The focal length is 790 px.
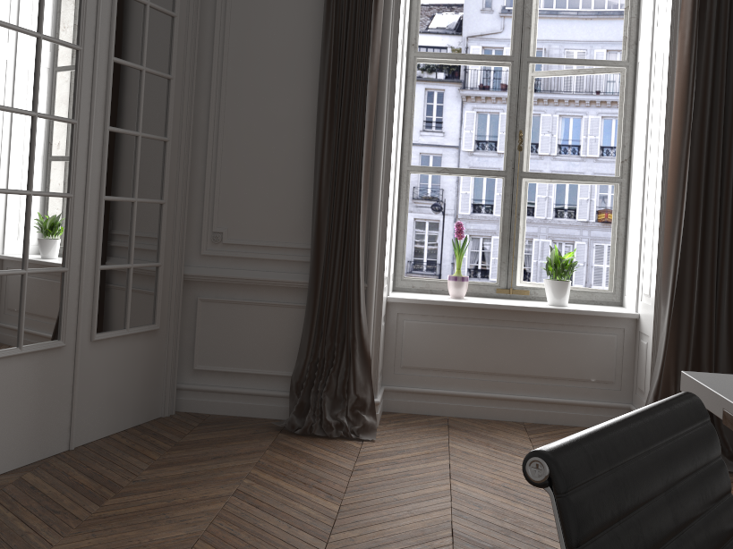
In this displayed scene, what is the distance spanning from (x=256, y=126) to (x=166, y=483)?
2008mm

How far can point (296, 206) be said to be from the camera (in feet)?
14.6

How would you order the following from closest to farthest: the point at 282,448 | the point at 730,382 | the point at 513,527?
the point at 730,382, the point at 513,527, the point at 282,448

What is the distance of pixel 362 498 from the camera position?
131 inches

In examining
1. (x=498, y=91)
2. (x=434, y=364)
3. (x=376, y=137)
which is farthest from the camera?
(x=498, y=91)

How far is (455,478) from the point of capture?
364cm

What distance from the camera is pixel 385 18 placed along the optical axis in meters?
4.27

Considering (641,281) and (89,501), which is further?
(641,281)

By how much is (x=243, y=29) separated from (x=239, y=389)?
203cm

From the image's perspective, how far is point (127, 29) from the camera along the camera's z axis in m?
3.82

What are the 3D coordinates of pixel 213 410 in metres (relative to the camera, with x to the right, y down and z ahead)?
(-0.86, 0.76, 4.53)

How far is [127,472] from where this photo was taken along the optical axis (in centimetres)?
349

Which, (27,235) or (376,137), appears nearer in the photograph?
(27,235)

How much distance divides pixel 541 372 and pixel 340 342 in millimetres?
1251

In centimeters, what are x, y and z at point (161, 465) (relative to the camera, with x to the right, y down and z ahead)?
(-91, 84, 361)

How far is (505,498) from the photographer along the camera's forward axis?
342 cm

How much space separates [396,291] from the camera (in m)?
5.07

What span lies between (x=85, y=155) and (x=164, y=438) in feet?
4.72

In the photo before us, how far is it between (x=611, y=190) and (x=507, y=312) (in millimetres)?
3461

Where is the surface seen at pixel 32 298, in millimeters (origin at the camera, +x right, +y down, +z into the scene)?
(-1428, 98, 3441)

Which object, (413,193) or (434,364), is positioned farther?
(413,193)

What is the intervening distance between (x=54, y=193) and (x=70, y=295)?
48cm

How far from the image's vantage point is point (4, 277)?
3283 millimetres
